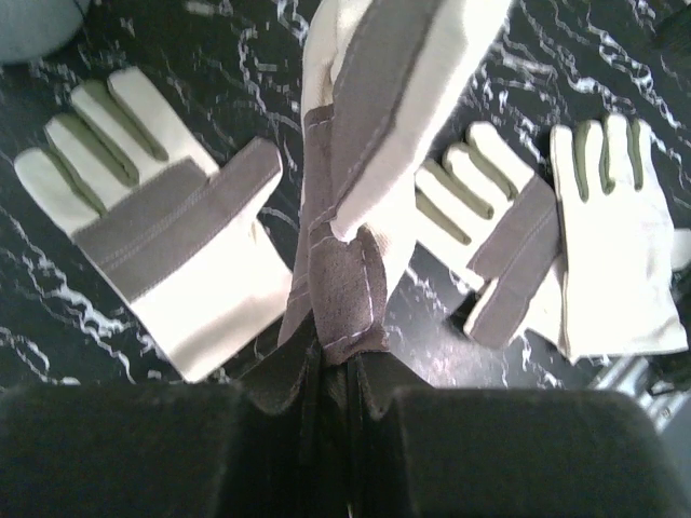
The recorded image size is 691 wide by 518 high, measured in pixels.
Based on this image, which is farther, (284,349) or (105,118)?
(105,118)

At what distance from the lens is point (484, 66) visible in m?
0.441

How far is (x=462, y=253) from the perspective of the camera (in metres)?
0.420

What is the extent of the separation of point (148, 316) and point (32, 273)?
103 mm

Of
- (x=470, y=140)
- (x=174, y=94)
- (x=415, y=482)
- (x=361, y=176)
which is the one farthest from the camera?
(x=470, y=140)

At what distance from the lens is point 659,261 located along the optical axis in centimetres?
44.2

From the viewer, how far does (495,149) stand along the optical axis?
429 mm

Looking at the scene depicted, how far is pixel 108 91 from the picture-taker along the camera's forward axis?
36.3 centimetres

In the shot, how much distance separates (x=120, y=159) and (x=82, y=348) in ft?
0.543

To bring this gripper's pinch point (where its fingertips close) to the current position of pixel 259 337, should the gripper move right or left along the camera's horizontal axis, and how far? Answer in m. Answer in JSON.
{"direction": "left", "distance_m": 0.070}

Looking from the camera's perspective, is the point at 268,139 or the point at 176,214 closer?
the point at 176,214

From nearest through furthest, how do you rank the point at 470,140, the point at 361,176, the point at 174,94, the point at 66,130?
the point at 361,176
the point at 66,130
the point at 174,94
the point at 470,140

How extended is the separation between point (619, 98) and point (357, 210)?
509 millimetres

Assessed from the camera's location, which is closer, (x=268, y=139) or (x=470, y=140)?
(x=268, y=139)

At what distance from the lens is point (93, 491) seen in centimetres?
2.9

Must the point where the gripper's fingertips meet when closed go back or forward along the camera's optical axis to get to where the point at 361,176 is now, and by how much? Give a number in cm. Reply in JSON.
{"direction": "back", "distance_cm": 5.0}

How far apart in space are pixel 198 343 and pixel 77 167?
181 mm

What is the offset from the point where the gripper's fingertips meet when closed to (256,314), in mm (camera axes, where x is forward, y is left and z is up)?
(228, 71, -27)

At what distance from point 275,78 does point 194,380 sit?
287mm

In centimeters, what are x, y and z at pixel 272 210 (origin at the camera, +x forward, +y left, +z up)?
(39.4, 6.0, 4.8)

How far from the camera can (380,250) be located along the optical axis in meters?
0.107

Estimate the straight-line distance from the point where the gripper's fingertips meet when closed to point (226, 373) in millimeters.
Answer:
265

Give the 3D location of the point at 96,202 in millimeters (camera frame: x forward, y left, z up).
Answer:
(357, 205, 52)

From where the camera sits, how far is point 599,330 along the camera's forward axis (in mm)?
429

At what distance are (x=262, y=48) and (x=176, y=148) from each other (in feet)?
0.419

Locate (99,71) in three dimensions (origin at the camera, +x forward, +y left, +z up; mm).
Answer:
(372, 211, 170)

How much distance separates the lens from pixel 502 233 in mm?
427
